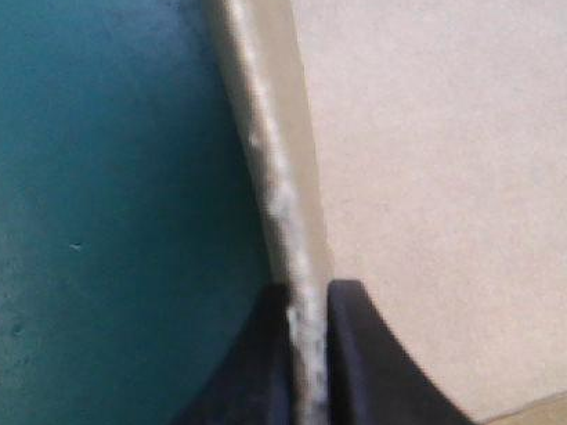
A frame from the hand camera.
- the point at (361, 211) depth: 194 mm
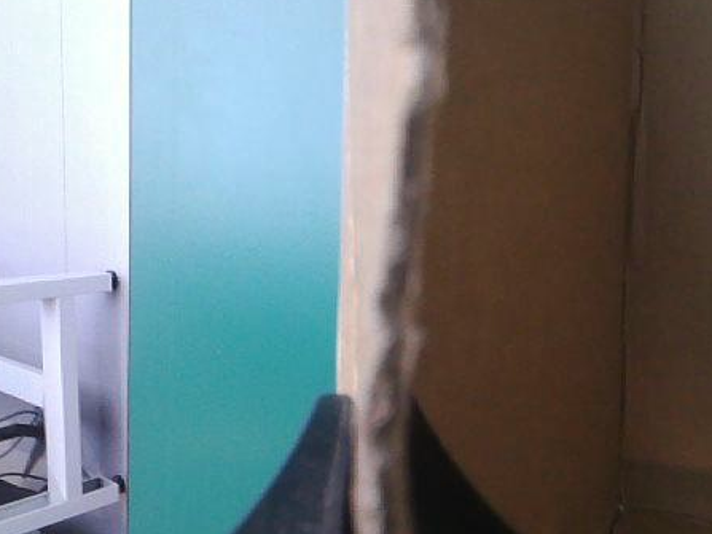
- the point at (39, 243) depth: 2642 mm
